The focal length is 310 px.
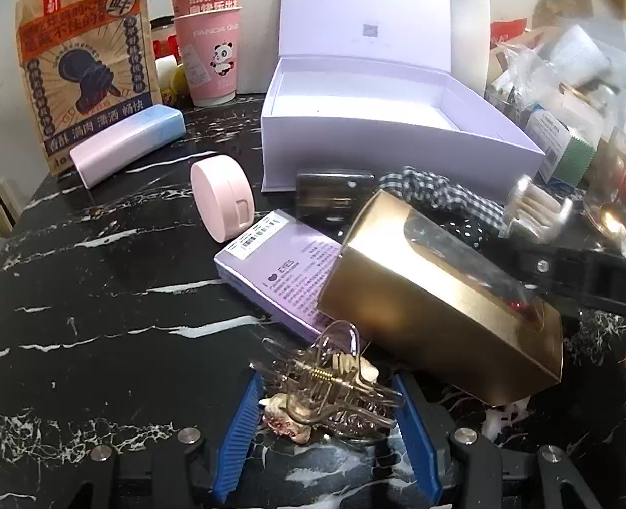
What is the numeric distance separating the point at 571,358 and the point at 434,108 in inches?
14.28

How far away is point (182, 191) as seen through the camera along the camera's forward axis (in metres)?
0.226

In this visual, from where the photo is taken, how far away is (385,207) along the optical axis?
10.9cm

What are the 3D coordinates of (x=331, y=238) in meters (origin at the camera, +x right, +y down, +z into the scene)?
(0.010, -0.009, 0.168)

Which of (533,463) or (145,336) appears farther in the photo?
(145,336)

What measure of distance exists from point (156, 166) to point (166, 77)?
0.789ft

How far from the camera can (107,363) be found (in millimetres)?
129

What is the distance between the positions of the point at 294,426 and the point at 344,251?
0.066 metres

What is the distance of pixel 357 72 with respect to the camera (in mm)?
348

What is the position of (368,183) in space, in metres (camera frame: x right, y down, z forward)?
(0.031, -0.041, 0.171)

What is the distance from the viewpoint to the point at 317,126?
7.37 inches

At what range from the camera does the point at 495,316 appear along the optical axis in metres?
0.093

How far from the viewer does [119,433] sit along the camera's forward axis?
0.344 feet

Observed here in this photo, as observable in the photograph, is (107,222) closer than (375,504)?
No

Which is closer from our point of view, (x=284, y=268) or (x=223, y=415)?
(x=223, y=415)

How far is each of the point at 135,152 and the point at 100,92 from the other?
4.08 inches

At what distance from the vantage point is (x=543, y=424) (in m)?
0.109

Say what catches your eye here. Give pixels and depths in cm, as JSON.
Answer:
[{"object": "bench", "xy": [98, 338], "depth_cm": 13.9}]
